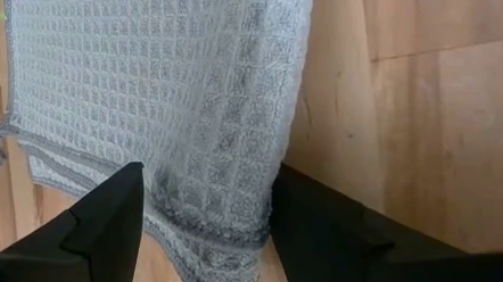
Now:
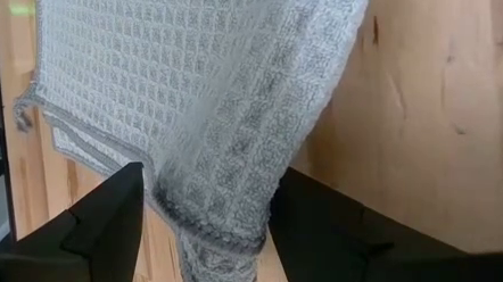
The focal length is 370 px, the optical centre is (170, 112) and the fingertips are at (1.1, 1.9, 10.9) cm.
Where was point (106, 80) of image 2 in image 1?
[78, 98]
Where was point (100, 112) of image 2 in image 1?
[74, 131]
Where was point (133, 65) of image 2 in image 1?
[103, 80]
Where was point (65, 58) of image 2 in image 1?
[37, 84]
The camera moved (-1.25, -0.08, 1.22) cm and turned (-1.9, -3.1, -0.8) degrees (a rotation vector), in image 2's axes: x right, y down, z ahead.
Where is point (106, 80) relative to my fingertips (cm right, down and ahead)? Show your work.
In image 1: (78, 98)
Lens distortion: small
Without the rotation = (78, 98) rotated by (1.9, 3.1, 0.8) degrees = (99, 85)
Shift in x = 99 - 106 = -7 px, too small to triangulate
Estimated depth ≈ 18.1 cm
Right of the camera = (x - centre x) × depth / focal length = (106 - 170) × 18.1 / 370 = -3.1 cm
Down from the camera = (y - centre y) × depth / focal length = (80 - 112) × 18.1 / 370 = -1.6 cm
Offset = (right, down, depth) - fingertips = (-3.1, -1.6, 18.1) - (1.1, 1.9, 10.9) = (-4.2, -3.5, 7.2) cm
Would the fingertips close on that exact spot? no
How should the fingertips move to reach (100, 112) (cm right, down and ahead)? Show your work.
In image 1: (74, 131)
Lens distortion: small
Without the rotation = (74, 131) rotated by (1.9, 3.1, 0.8) degrees = (95, 117)
Shift in x = 95 - 100 = -5 px, too small to triangulate
Estimated depth ≈ 18.7 cm
Right of the camera = (x - centre x) × depth / focal length = (100 - 170) × 18.7 / 370 = -3.5 cm
Down from the camera = (y - centre y) × depth / focal length = (112 - 112) × 18.7 / 370 = 0.0 cm
Offset = (right, down, depth) - fingertips = (-3.5, 0.0, 18.7) - (1.1, 1.9, 10.9) = (-4.6, -1.9, 7.8) cm
Would the fingertips close on that exact spot? no
